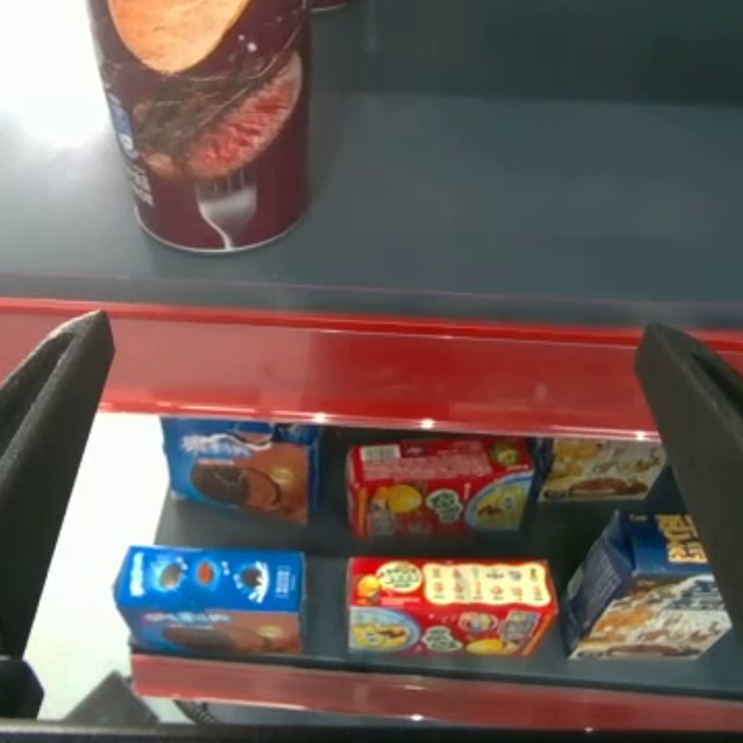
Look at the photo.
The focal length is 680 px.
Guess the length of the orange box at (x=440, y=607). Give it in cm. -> I'd guess 14.6 cm.
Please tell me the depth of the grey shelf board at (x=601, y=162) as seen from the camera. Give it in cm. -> 26.8 cm, roughly.
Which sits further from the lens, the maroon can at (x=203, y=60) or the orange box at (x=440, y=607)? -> That would be the orange box.
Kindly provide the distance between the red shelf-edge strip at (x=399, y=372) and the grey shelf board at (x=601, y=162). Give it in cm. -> I'd say 12.7 cm.
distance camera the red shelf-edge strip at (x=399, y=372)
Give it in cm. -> About 22.7 cm.
